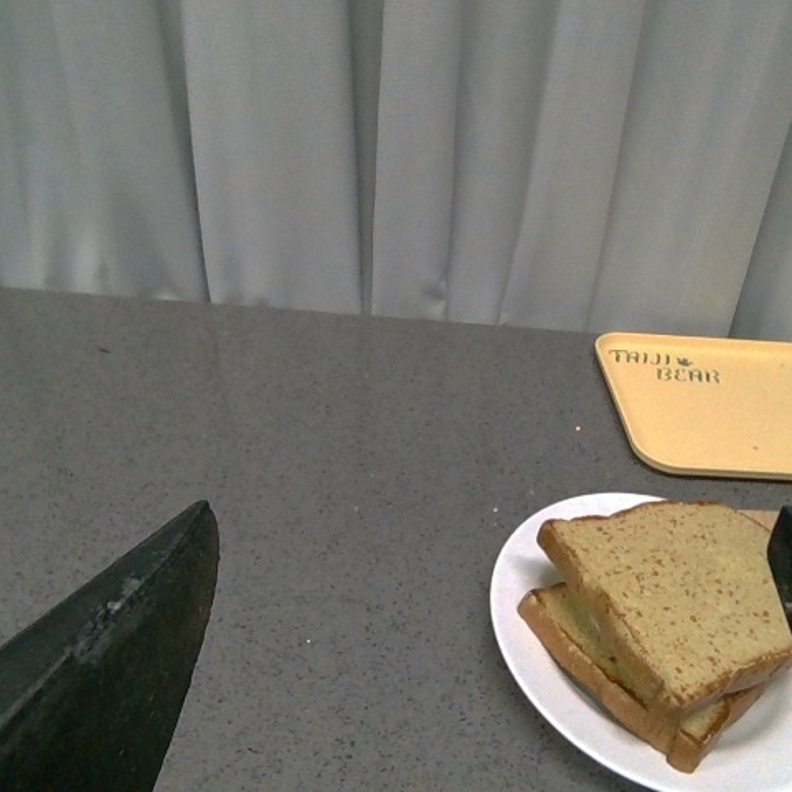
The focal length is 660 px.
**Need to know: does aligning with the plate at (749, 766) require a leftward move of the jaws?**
Nope.

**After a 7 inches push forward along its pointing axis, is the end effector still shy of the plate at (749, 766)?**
Nope.

